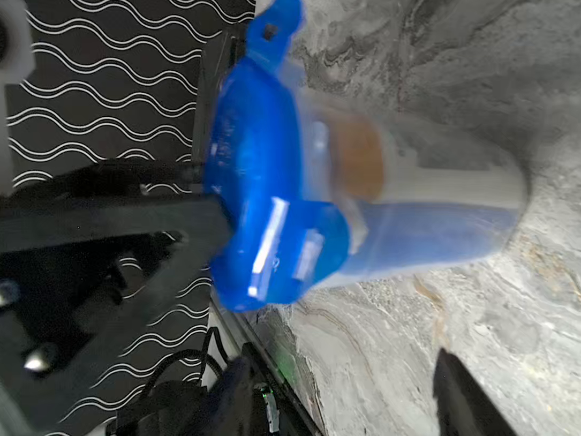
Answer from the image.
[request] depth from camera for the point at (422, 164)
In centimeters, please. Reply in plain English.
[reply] Close to 13.4 cm.
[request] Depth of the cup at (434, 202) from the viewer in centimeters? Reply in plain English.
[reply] Maybe 13.7 cm.
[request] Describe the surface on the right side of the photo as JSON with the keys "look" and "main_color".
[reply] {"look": "marbled stone", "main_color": "grey"}
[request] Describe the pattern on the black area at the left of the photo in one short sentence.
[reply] It has rows of wavy white lines.
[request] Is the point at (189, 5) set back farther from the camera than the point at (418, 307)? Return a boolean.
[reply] true
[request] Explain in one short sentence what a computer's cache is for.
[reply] A cache keeps frequently used data close at hand so the computer can get to it faster.
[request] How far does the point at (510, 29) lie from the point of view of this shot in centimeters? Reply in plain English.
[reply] That's 17.7 cm.
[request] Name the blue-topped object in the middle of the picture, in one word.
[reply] Bottle
